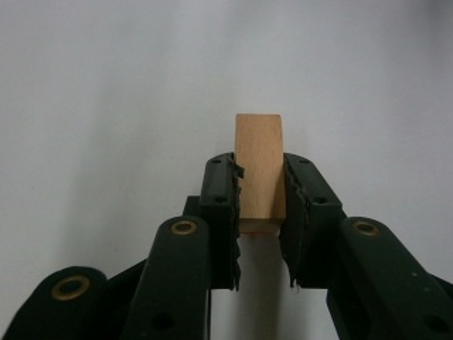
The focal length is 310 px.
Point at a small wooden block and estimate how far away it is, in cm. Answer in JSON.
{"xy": [258, 169], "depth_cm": 8.2}
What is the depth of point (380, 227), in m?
0.071
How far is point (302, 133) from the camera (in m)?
0.130
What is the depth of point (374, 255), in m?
0.061
